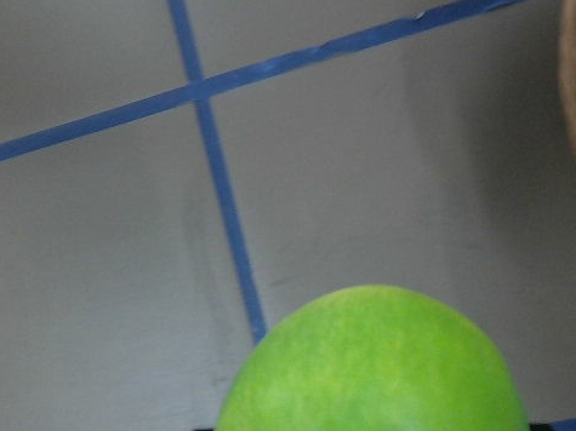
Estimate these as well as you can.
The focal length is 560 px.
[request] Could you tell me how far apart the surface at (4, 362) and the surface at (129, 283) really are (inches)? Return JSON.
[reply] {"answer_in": 4.1}
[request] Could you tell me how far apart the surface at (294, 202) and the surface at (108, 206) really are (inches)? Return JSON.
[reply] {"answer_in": 4.4}
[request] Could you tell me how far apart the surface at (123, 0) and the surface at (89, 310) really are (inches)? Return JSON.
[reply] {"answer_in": 7.3}
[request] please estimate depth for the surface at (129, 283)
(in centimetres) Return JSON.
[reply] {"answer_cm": 34.7}
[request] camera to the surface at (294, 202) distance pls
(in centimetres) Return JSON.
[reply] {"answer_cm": 32.3}
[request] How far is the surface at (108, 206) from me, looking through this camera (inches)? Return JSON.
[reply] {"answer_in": 13.6}
